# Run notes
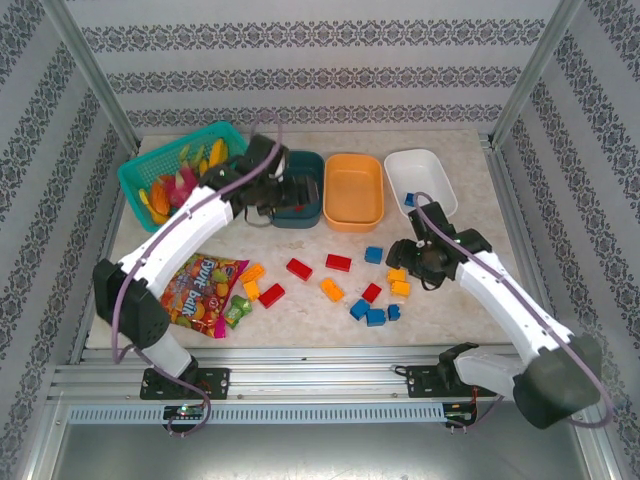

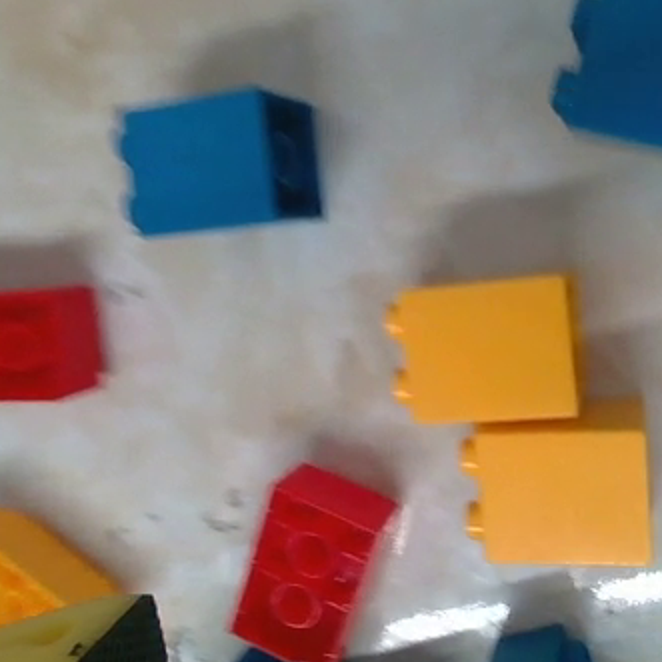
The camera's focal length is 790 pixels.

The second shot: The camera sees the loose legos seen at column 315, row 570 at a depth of 8.1in.
